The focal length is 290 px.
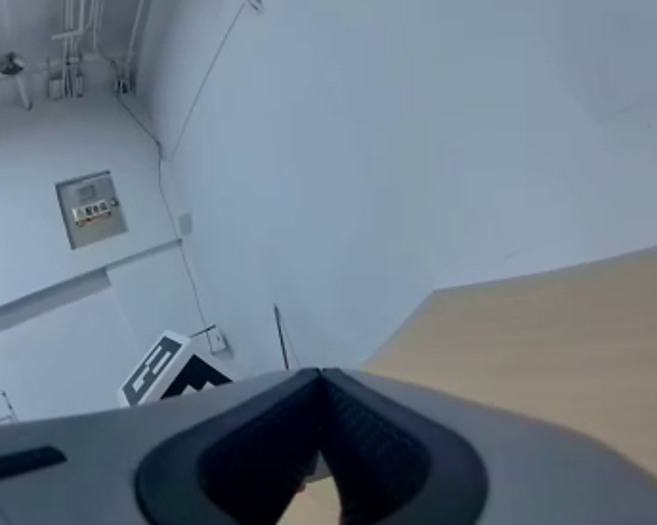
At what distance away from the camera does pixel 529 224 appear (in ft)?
2.047

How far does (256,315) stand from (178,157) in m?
1.248

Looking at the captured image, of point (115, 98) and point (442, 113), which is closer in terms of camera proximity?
point (442, 113)

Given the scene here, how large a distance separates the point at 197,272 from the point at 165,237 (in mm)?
377

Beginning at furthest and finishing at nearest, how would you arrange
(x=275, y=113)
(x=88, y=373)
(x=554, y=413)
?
(x=88, y=373), (x=275, y=113), (x=554, y=413)

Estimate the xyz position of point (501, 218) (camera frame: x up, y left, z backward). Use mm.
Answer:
(105, -441, -670)

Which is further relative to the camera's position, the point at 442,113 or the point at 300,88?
the point at 300,88

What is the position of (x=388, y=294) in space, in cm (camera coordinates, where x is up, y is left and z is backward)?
(-11.9, -21.8, -103.6)

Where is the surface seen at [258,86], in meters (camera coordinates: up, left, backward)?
(0.721, 0.285, -1.038)

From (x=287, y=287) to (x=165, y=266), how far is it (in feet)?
4.011

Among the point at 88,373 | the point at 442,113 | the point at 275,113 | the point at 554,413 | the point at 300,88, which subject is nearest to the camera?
the point at 554,413

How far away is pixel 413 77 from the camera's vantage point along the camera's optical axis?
0.657 meters

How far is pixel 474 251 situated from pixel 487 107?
0.376 metres

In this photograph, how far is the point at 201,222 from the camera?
75.50 inches

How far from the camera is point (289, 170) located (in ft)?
3.685

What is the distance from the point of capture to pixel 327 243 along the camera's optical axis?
1140mm

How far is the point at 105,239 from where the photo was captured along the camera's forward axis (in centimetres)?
178.9

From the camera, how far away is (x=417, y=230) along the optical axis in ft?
2.802

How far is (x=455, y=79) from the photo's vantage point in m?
0.592

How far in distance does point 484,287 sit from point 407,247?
26.4 centimetres

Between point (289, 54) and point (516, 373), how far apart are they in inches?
44.32

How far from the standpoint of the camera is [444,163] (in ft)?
2.336

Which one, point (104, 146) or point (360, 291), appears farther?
point (104, 146)
